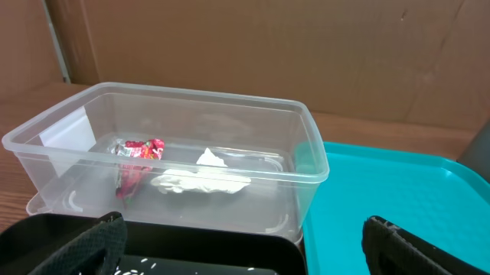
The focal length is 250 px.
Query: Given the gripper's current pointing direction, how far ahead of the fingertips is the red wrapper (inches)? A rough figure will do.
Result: 10 inches
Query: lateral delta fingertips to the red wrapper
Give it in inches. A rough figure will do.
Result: 7 inches left
